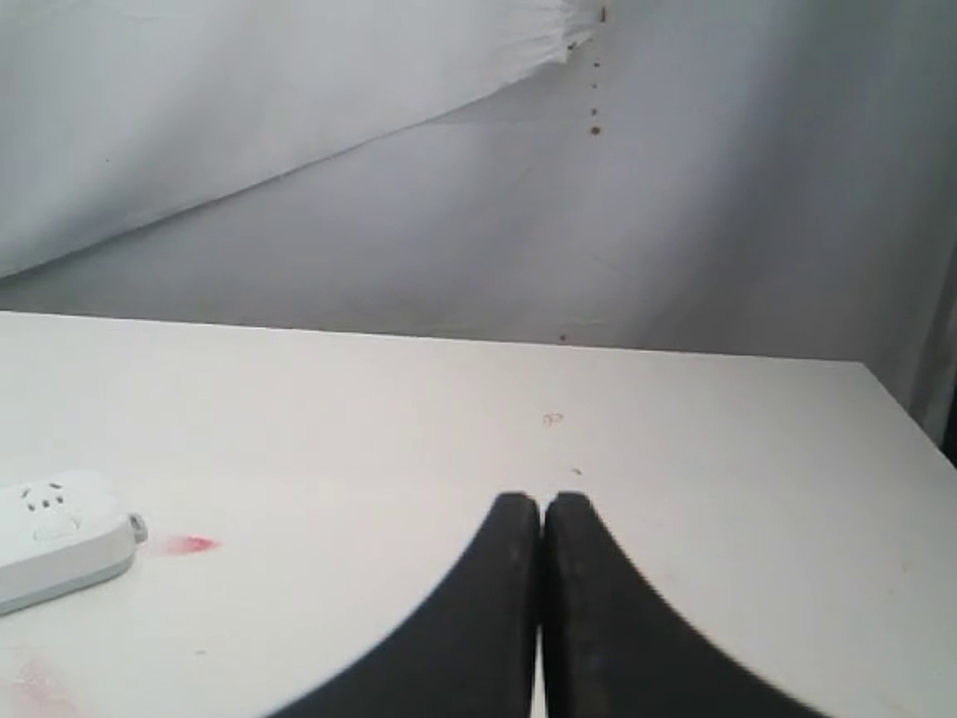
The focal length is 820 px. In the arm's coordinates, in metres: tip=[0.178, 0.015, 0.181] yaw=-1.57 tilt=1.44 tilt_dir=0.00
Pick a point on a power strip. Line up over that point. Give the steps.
Power strip: pixel (68, 532)
Where the gripper would land: below the picture
Error right in the picture ≈ -0.210 m
Error up in the picture ≈ 0.225 m
Picture right, in the arm's axes = (cos(yaw), sin(yaw)) = (cos(-1.57), sin(-1.57)) = (0.001, -1.000)
Picture up, in the arm's axes = (-sin(yaw), cos(yaw)) = (1.000, 0.001)
Move = error right * picture right + error up * picture up = -0.210 * (0.001, -1.000) + 0.225 * (1.000, 0.001) = (0.225, 0.210) m
Goal = tip + move = (0.178, 0.015) + (0.225, 0.210) = (0.403, 0.225) m
Length of the move = sqrt(0.225^2 + 0.210^2) = 0.308 m
Lined up before the move (within 0.02 m)? 0.308 >= 0.02, so no
